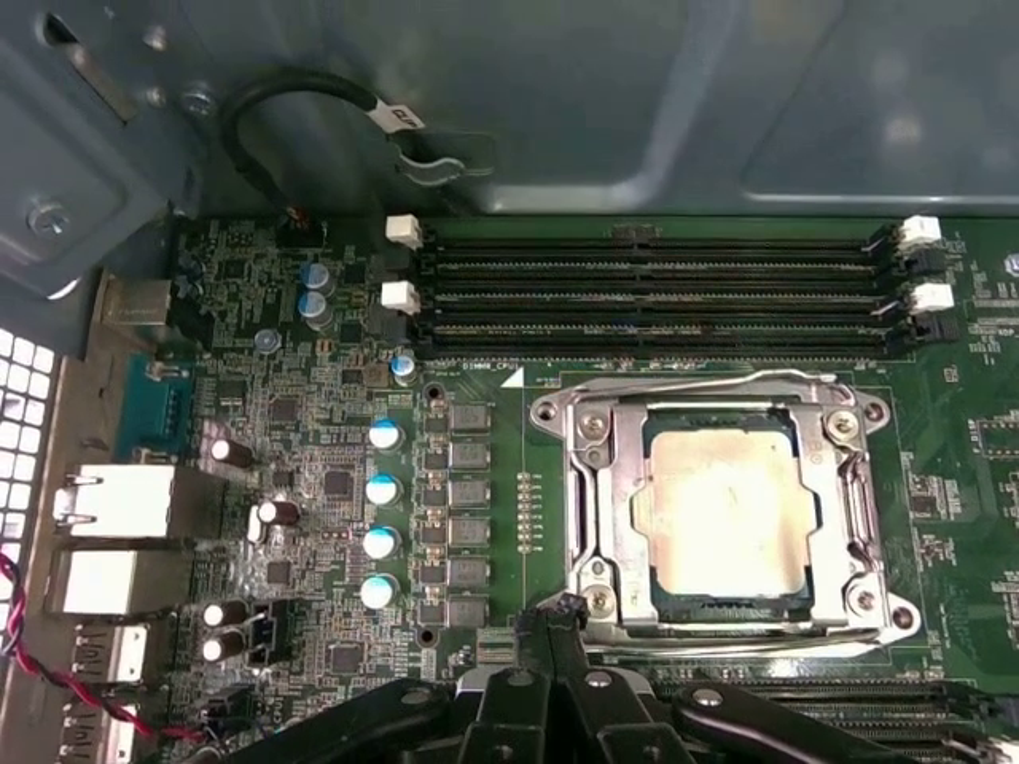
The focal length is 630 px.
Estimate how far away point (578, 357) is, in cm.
18.5
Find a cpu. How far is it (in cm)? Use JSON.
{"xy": [725, 510], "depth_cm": 16.7}
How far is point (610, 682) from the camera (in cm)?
10.3
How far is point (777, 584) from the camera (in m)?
0.163
